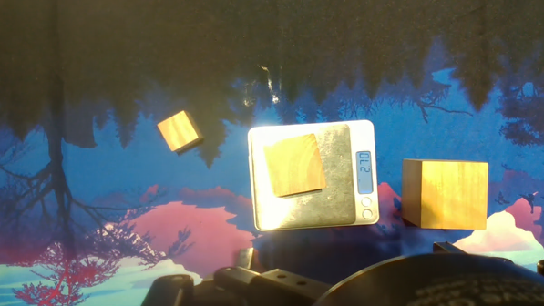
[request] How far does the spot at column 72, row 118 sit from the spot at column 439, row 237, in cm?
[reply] about 39.9 centimetres
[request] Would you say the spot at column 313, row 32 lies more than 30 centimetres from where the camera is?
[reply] yes
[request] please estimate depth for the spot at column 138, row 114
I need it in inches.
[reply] about 16.8 inches
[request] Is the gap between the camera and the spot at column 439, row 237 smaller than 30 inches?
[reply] yes
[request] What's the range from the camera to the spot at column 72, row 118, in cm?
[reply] about 42.6 centimetres
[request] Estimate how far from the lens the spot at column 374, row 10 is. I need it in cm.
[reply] about 42.3 centimetres
